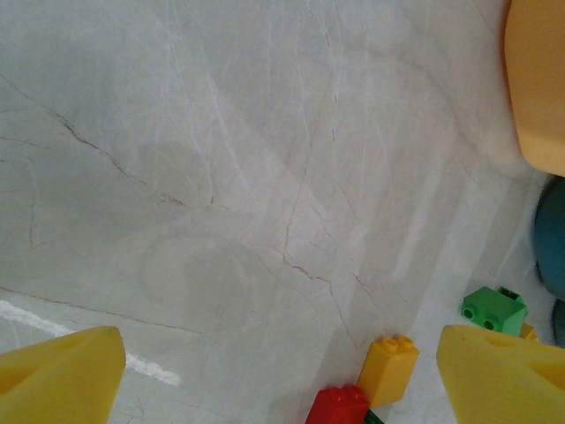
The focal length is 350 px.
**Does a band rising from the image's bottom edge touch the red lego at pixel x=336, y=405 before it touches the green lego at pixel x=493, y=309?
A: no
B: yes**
B

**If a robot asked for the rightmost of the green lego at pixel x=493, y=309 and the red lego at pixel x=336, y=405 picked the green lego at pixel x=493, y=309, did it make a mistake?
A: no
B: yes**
A

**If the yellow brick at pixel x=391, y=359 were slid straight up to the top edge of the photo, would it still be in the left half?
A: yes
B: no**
B

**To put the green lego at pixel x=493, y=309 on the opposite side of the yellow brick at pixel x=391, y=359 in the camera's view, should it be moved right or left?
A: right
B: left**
B

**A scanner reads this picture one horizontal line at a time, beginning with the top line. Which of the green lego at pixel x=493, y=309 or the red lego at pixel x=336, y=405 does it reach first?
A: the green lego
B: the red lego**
A

